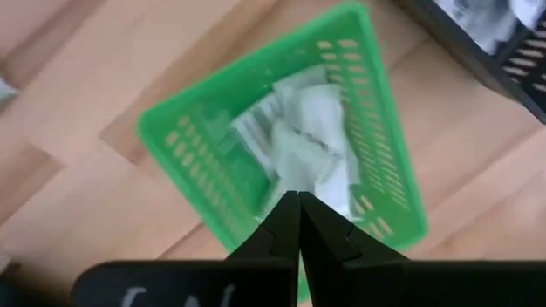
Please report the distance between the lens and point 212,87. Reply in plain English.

Point 212,87 appears at a camera distance of 12.2 cm.

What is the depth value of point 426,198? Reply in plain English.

The distance between the camera and point 426,198 comes out to 25.0 cm.

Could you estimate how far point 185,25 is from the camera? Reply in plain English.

Point 185,25 is at a depth of 16.0 cm.

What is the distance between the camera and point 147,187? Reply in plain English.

The z-distance from the camera to point 147,187 is 19.5 cm.

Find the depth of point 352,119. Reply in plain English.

The camera is separated from point 352,119 by 18.4 cm.

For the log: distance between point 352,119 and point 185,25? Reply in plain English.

The Euclidean distance from point 352,119 to point 185,25 measures 11.6 cm.

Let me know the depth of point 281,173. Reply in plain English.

Point 281,173 appears at a camera distance of 18.1 cm.

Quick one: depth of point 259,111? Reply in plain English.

In camera coordinates, point 259,111 has a depth of 17.4 cm.

